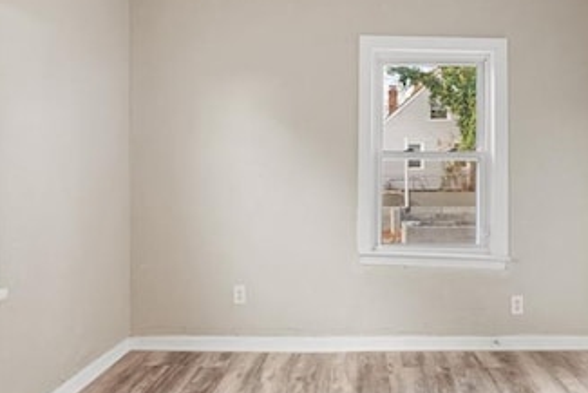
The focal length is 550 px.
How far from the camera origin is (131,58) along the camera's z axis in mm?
3728

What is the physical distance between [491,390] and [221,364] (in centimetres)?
159

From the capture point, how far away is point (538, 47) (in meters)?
3.45

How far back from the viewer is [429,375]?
319cm

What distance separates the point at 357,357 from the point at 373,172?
1.18m

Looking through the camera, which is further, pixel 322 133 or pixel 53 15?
pixel 322 133

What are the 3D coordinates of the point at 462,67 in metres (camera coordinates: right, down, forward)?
(1.16, -0.88, 3.63)

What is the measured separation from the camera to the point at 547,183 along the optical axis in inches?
138

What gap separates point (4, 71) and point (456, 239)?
2786 millimetres

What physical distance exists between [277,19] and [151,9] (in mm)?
845

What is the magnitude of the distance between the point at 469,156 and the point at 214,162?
5.61ft

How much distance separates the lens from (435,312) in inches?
143

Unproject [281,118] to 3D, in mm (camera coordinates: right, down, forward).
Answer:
(-72, -521, 3637)

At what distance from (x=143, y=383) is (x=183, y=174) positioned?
4.22 ft

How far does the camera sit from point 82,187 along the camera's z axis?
10.4ft

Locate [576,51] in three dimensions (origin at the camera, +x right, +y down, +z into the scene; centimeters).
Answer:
(187, -96, 343)

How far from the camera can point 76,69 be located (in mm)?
3063

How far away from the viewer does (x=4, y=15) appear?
244cm

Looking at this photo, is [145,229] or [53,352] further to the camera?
[145,229]

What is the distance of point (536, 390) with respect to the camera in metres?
2.93
